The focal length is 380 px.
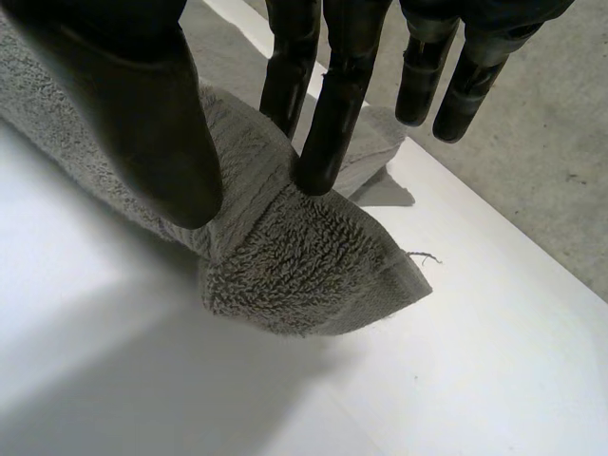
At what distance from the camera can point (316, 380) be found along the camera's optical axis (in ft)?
0.76

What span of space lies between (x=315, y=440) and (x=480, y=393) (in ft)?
0.51

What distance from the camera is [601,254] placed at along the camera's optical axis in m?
0.55

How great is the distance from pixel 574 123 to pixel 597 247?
18.7 centimetres

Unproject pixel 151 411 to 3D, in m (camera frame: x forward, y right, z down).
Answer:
(0.182, -0.073, 0.091)

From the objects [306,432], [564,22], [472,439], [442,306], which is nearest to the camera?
[306,432]

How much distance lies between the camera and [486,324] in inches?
14.20

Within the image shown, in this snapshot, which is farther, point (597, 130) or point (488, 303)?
point (597, 130)

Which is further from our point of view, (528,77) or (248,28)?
(248,28)

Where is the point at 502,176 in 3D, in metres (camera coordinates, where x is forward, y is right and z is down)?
(0.597, 0.323, -0.078)

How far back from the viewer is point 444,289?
36.5 cm

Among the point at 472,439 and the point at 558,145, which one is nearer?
the point at 472,439

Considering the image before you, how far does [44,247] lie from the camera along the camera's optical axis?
0.687ft

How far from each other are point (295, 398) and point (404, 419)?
0.08m

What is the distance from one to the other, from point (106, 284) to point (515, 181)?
1.956ft

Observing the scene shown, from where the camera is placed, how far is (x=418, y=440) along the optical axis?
23.6 centimetres

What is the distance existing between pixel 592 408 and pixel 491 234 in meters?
0.24

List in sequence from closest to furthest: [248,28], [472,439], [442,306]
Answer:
[472,439] → [442,306] → [248,28]

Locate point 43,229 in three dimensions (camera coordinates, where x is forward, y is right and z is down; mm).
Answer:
(216, -150, 3)

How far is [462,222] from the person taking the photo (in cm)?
50.3

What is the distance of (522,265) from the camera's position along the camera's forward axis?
50.3 centimetres

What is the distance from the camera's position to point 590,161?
533 mm

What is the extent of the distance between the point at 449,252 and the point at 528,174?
10.34 inches
